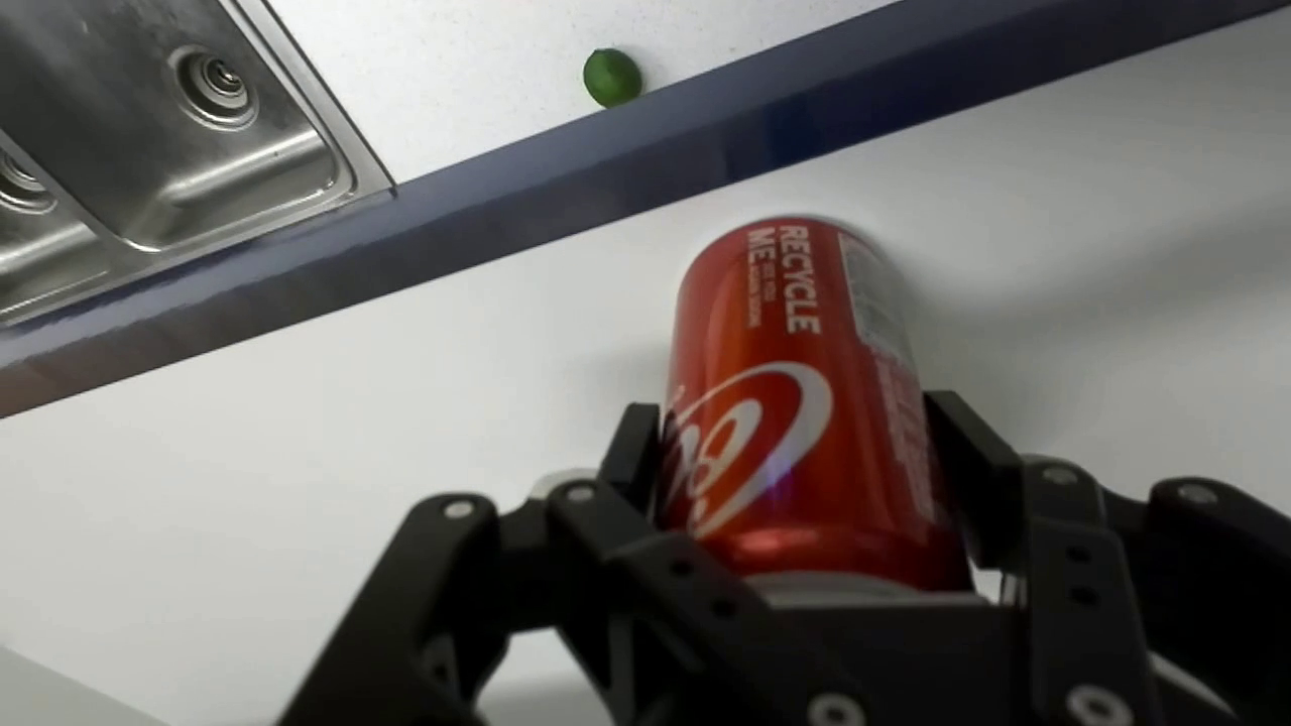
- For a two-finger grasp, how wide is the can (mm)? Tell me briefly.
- Roughly 52 millimeters.
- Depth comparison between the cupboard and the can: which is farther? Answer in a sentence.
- The more distant is the cupboard.
